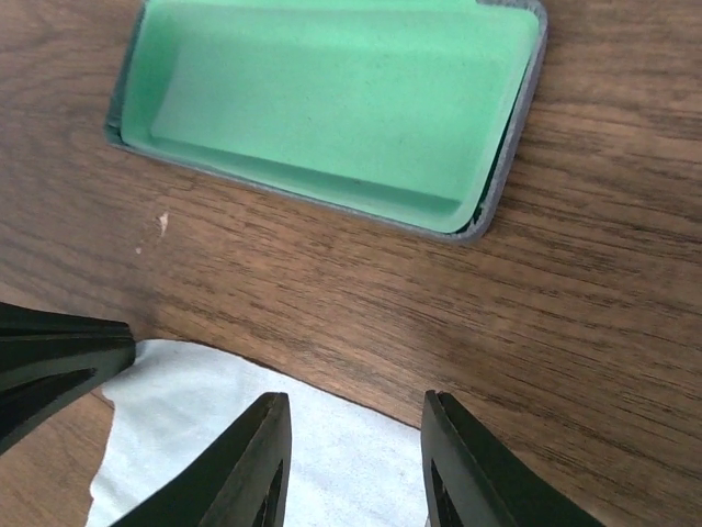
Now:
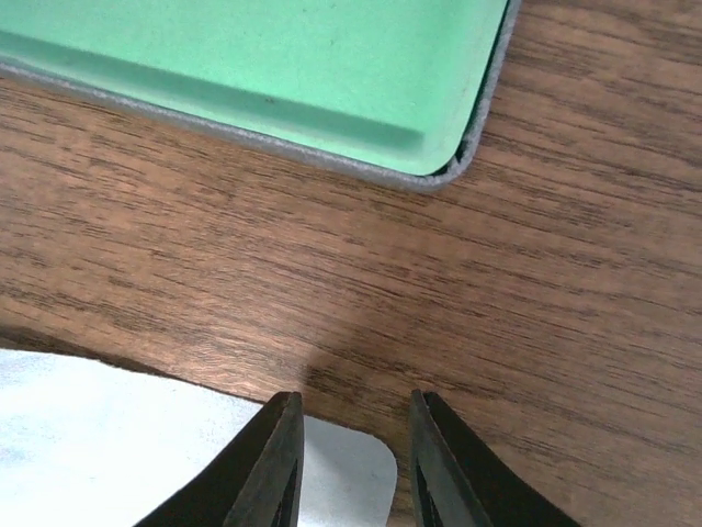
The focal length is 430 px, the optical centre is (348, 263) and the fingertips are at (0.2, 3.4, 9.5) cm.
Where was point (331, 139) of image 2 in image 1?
[390, 209]
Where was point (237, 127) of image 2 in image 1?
[330, 203]
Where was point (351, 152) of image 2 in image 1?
[401, 217]
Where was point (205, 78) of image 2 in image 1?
[317, 169]
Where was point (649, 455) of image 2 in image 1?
[665, 477]
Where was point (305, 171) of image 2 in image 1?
[379, 230]
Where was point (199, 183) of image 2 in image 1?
[310, 239]
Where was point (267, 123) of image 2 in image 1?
[350, 199]
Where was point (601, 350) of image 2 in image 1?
[615, 378]
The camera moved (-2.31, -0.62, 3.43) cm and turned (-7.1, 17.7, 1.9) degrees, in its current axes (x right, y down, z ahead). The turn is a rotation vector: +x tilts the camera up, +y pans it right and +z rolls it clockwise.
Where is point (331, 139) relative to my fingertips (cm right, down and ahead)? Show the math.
In image 1: (390, 209)
Lens distortion: small
With the camera's turn undone = (390, 209) rotated by (7.1, -17.7, -1.9) degrees = (252, 153)
Disparity in x = 252 - 331 = -79 px
Pixels from centre = 252 - 348 = -96 px
Depth = (focal length * move right - pixels from centre * move ahead) / disparity = (430 * (-2.31) - (-96) * 3.43) / (-79) = (-993.3 - (-329.28)) / (-79) = -664.02 / (-79) = 8.4 cm
Right of the camera = (x - centre x) * depth / focal length = (331 - 348) * 8.4 / 430 = -0.3 cm
Down from the camera = (y - centre y) * depth / focal length = (139 - 263) * 8.4 / 430 = -2.4 cm
From the fingertips = (right, down, depth) - fingertips = (-0.3, -2.4, 8.4) - (0.2, 3.4, 9.5) = (-0.5, -5.8, -1.1) cm
Between the fingers? no
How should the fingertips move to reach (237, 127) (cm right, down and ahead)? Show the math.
In image 1: (330, 203)
Lens distortion: small
With the camera's turn undone = (330, 203) rotated by (7.1, -17.7, -1.9) degrees = (185, 144)
Disparity in x = 185 - 237 = -52 px
Pixels from centre = 185 - 348 = -163 px
Depth = (focal length * move right - pixels from centre * move ahead) / disparity = (430 * (-2.31) - (-163) * 3.43) / (-52) = (-993.3 - (-559.09)) / (-52) = -434.21 / (-52) = 8.4 cm
Right of the camera = (x - centre x) * depth / focal length = (237 - 348) * 8.4 / 430 = -2.2 cm
Down from the camera = (y - centre y) * depth / focal length = (127 - 263) * 8.4 / 430 = -2.7 cm
From the fingertips = (right, down, depth) - fingertips = (-2.2, -2.7, 8.4) - (0.2, 3.4, 9.5) = (-2.4, -6.1, -1.1) cm
Between the fingers? no
